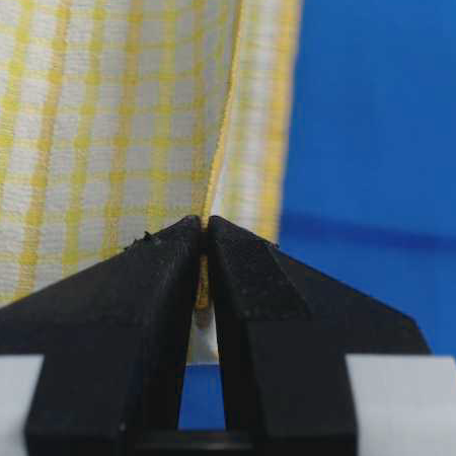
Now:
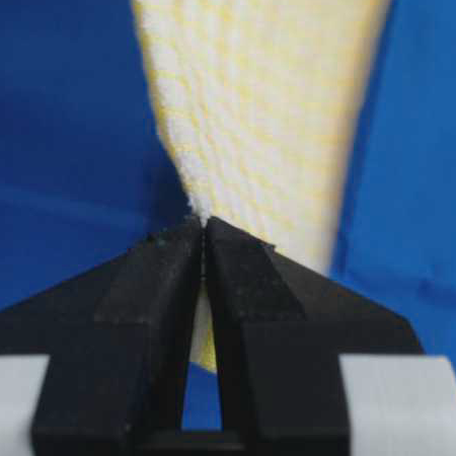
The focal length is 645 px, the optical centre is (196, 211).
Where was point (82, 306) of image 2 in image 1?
on the gripper
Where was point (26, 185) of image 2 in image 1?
out of view
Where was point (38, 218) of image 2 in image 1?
out of view
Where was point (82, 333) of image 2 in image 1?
on the gripper
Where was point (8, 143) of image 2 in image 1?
out of view
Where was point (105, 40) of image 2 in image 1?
out of view
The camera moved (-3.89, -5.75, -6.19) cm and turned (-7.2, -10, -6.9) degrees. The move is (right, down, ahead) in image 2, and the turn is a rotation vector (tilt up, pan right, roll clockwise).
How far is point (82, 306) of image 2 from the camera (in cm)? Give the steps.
Match in image 1: it moves with the camera, so can't triangulate
Estimated depth ≈ 8.6 cm
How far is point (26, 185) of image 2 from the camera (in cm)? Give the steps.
Match in image 1: out of view, so can't triangulate
Estimated depth ≈ 27.3 cm
